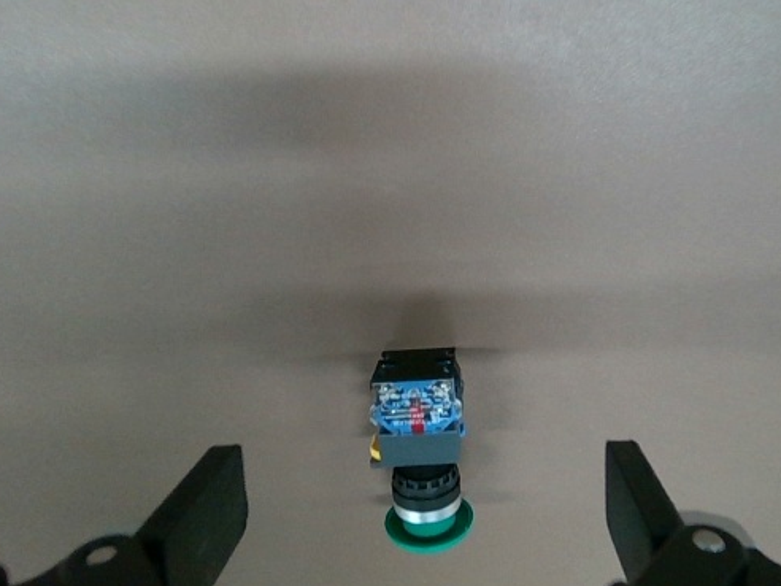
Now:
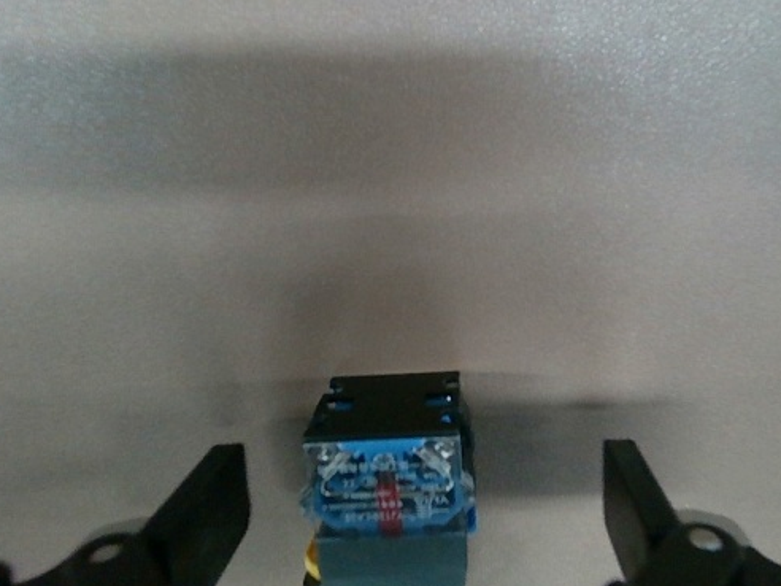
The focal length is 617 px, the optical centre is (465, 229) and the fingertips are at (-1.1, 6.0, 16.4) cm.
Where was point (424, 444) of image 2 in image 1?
[434, 383]
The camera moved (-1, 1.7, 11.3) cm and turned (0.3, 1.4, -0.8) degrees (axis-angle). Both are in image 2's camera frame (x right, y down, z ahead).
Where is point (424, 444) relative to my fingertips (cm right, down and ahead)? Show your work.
Same point in image 1: (434, 383)
Lens distortion: small
Corrected for the turn = (434, 383) rotated by (-0.3, -1.4, 0.8) degrees = (417, 386)
Parallax in y = 386 − 444 = -58 px
Pixels from centre = 386 − 229 = 157 px
Depth = (focal length × move down − pixels from centre × move ahead) / parallax = (617 × 1.7 − 157 × 11.3) / (-58) = (1048.9 − 1774.1) / (-58) = -725.2 / (-58) = 12.5 cm
Right of the camera = (x − centre x) × depth / focal length = (424 − 465) × 12.5 / 617 = -0.8 cm
Down from the camera = (y − centre y) × depth / focal length = (444 − 229) × 12.5 / 617 = 4.4 cm
Offset = (right, down, depth) − fingertips = (-0.8, 4.4, 12.5) − (-1.1, 6.0, 16.4) = (0.3, -1.6, -3.9) cm
Between the fingers? no
